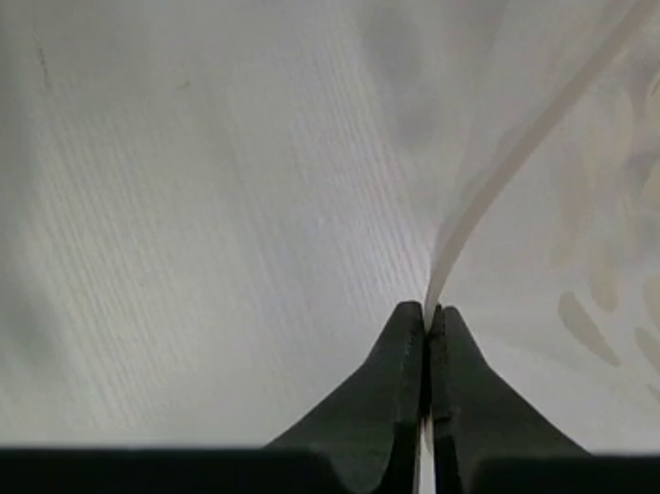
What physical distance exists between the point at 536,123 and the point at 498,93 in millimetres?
22

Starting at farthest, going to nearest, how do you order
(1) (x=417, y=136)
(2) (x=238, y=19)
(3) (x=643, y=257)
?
(3) (x=643, y=257), (1) (x=417, y=136), (2) (x=238, y=19)

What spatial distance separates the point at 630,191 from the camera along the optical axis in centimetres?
31.4

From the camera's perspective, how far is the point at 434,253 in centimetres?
31.1

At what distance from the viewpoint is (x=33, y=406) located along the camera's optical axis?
0.305 meters

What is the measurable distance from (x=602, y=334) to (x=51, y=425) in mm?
239

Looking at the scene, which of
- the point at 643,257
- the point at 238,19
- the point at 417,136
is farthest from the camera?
the point at 643,257

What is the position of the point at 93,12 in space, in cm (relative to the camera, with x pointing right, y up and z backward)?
(-8.1, 8.2, -26.7)

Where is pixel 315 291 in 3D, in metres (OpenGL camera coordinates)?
(-0.005, -0.018, -0.308)

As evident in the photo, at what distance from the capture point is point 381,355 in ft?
0.366

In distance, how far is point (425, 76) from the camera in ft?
0.949

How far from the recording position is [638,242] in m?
0.323

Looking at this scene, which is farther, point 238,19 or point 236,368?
point 236,368

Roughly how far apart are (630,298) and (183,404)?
0.205 m

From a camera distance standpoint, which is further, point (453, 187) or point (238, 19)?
point (453, 187)

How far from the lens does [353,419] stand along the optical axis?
87 mm

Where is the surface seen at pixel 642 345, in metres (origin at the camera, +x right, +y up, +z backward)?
(0.152, -0.049, -0.342)

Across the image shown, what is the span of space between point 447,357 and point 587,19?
23.1 centimetres

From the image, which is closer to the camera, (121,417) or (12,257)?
(12,257)

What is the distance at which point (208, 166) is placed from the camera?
288mm

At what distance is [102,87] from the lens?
0.274 metres

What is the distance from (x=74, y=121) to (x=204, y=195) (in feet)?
0.170

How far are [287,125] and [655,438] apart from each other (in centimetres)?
24.3
